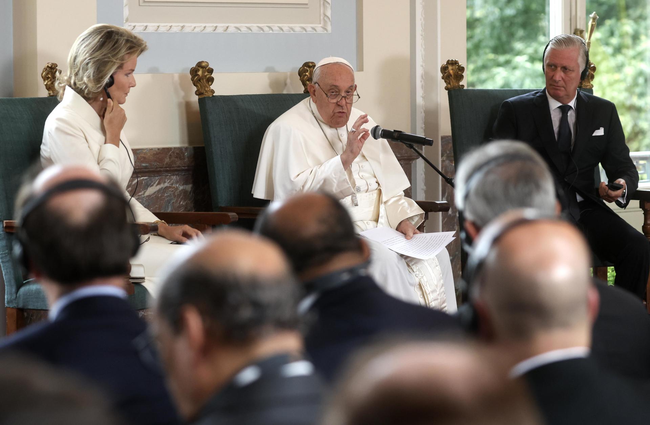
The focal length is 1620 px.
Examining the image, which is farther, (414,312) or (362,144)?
(362,144)

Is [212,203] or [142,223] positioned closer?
[142,223]

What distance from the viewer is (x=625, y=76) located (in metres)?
13.3

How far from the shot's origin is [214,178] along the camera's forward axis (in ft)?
29.2

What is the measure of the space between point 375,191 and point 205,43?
1.41 meters

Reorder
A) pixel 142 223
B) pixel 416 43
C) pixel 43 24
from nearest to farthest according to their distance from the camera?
pixel 142 223 → pixel 43 24 → pixel 416 43

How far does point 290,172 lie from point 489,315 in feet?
20.4

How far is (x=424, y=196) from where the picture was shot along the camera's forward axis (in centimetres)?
1105

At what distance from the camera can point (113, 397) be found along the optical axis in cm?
290

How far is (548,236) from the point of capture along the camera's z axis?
2562 millimetres

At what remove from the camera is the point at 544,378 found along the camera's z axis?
2.30 m

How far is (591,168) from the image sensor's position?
9.36m

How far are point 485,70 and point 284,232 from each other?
27.8 feet

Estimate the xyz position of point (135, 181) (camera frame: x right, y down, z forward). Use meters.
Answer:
(-1.08, -0.18, 9.23)

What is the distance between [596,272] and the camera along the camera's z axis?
355 inches

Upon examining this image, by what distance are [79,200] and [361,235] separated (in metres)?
4.88

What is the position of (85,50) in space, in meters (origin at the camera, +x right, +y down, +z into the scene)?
(-1.14, -0.77, 7.72)

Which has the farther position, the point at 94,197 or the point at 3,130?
the point at 3,130

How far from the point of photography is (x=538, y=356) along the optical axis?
2.34 meters

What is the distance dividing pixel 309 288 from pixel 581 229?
211 inches

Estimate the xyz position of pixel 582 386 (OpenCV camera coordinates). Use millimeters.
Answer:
(370, 249, 2326)

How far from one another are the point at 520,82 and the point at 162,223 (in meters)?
4.99

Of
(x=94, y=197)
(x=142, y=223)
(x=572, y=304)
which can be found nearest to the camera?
(x=572, y=304)
